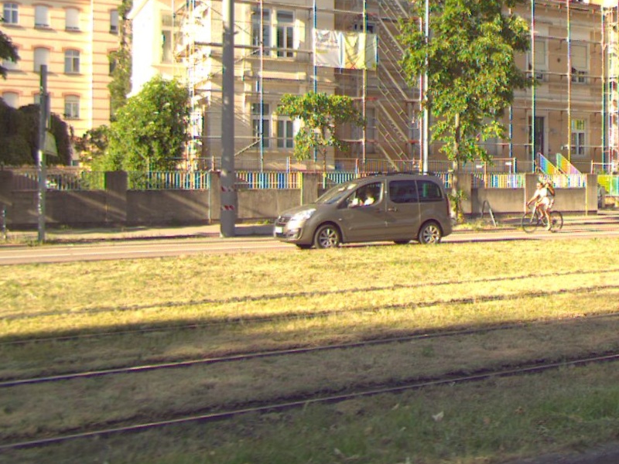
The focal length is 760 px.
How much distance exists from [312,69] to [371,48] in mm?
3062

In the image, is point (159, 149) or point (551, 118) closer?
point (159, 149)

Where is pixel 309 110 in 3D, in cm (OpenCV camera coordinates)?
(4, -479, 3122)

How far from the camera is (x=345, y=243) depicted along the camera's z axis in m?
18.4

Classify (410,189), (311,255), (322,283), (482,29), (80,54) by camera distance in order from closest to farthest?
(322,283), (311,255), (410,189), (482,29), (80,54)

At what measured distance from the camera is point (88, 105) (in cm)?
7341

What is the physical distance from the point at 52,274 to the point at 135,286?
1.88m

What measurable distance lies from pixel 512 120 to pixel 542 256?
2984cm

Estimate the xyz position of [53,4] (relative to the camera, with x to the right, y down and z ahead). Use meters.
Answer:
(-23.55, -20.41, 72.55)

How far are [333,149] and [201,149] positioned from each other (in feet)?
21.6

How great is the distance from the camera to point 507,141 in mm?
42391

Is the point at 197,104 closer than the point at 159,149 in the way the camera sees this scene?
No

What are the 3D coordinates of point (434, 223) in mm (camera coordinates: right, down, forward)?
(3146, -212, 18923)

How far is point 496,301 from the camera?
9.06 meters

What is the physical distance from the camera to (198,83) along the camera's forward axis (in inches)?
1461

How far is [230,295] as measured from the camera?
9.98 m

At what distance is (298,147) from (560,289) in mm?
22104

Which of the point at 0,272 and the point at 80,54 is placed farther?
the point at 80,54

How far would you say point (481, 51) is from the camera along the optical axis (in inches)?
928

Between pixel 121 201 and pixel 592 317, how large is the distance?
20.9 metres

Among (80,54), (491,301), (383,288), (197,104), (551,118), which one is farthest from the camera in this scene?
(80,54)

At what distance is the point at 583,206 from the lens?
3351 centimetres

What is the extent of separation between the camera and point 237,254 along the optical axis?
15.5 m
